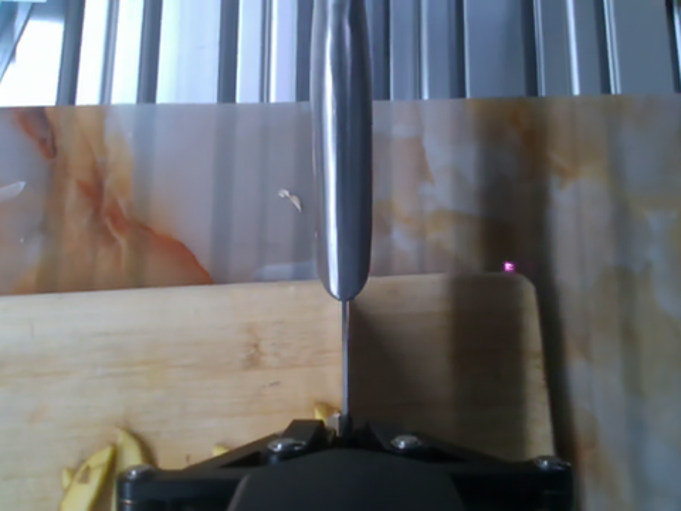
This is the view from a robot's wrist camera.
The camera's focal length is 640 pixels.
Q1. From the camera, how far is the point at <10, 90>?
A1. 33.0 cm.

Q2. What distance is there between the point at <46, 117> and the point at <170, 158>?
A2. 6.6 cm.

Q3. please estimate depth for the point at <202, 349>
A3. 28.8 cm.

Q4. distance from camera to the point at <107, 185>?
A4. 32.0 cm.

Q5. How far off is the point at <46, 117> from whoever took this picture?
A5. 32.6 cm.

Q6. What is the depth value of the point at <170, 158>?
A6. 32.3 cm.

